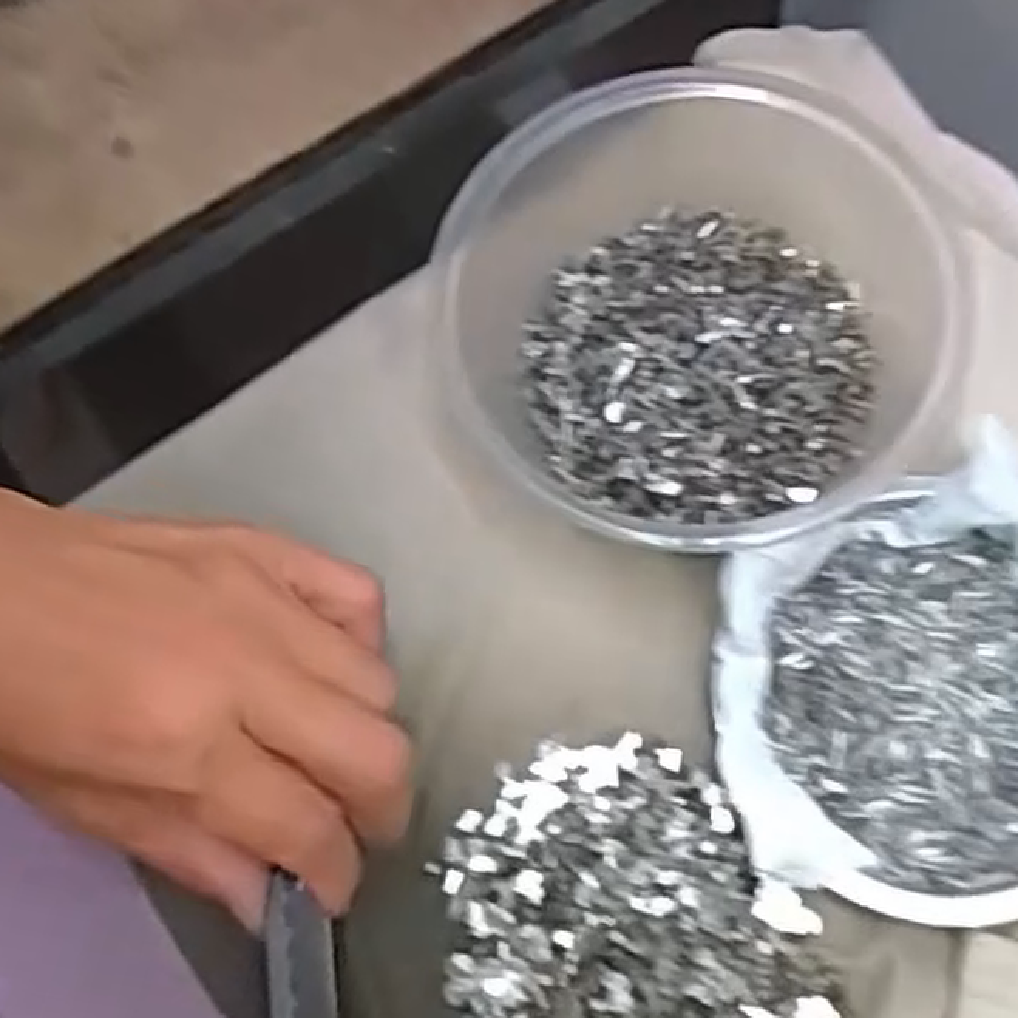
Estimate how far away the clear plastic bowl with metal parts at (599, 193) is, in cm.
35.9
